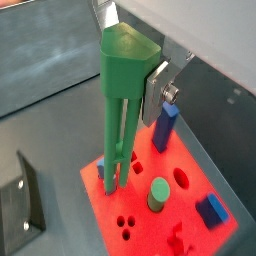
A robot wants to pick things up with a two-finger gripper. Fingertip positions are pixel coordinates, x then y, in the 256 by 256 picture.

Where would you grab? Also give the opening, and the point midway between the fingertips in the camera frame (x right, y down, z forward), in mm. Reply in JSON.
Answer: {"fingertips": [[24, 200], [41, 185]], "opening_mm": 39, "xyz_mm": [-199, 106, 335]}

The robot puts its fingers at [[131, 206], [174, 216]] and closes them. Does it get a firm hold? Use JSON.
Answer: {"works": false, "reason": "slips"}

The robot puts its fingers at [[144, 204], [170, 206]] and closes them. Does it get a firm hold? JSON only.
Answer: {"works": true}

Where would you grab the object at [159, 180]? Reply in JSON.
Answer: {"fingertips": [[144, 186], [169, 208]]}

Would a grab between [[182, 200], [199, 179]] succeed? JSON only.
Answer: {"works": false, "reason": "misses"}

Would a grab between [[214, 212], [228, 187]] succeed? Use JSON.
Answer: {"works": false, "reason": "finger_hits_object"}

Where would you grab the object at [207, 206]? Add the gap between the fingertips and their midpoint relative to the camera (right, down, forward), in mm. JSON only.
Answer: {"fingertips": [[188, 202], [231, 221]], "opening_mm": 75, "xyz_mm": [155, 115, 284]}

